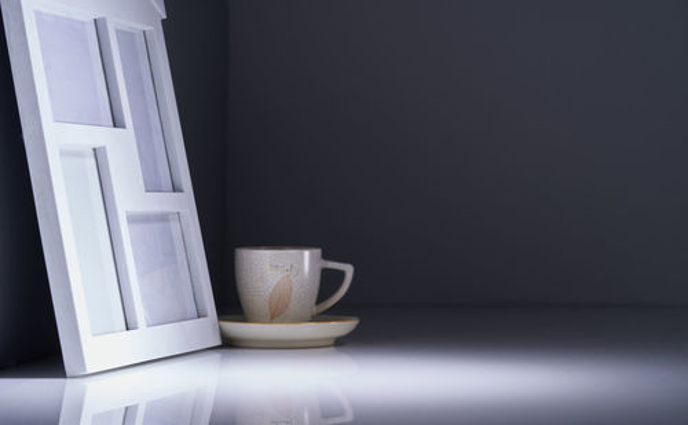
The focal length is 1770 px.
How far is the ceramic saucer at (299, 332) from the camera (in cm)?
164.2
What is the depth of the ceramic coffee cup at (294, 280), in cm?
165.3
